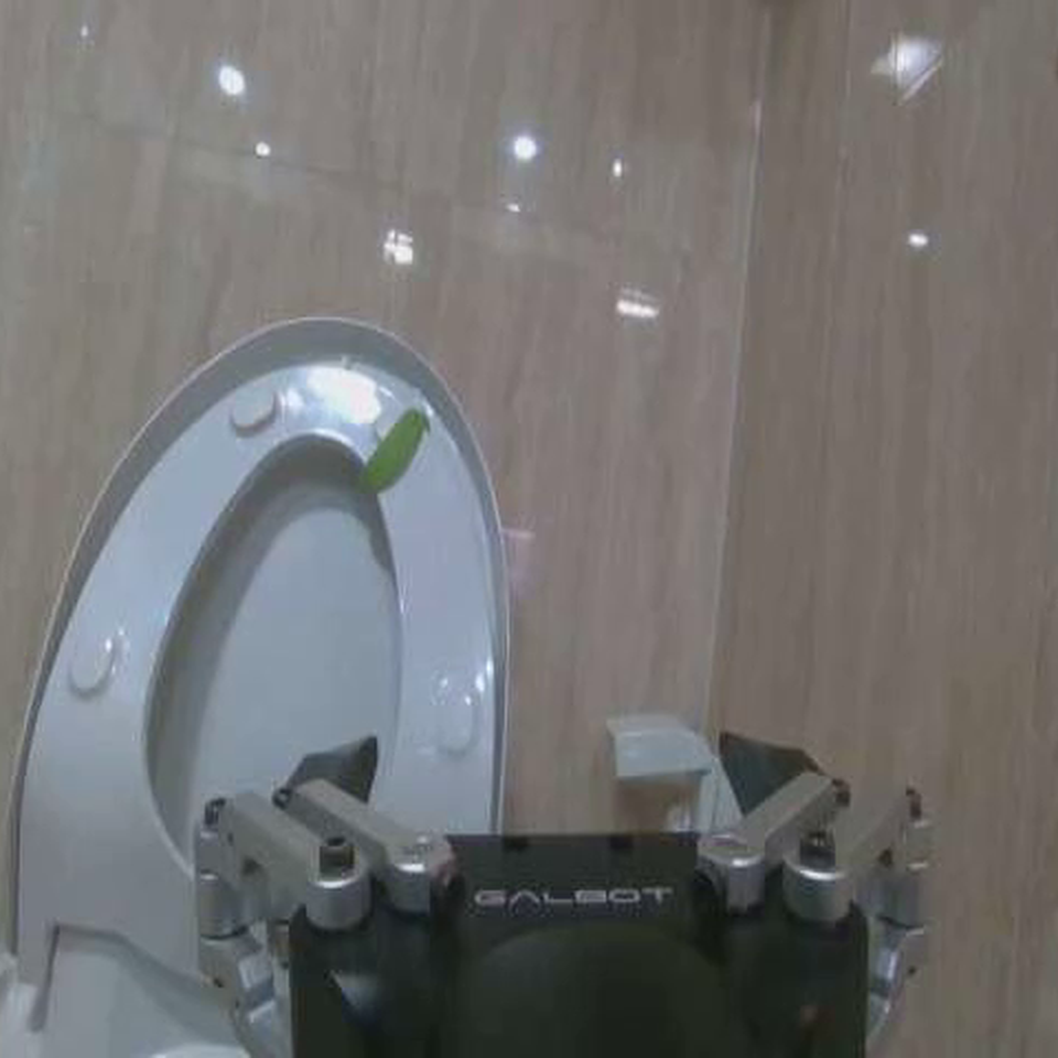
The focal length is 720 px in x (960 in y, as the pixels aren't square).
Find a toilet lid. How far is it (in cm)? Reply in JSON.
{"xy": [261, 611], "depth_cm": 66.6}
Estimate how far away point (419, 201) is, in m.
0.968
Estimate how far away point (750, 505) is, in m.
0.949
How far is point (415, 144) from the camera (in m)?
0.971
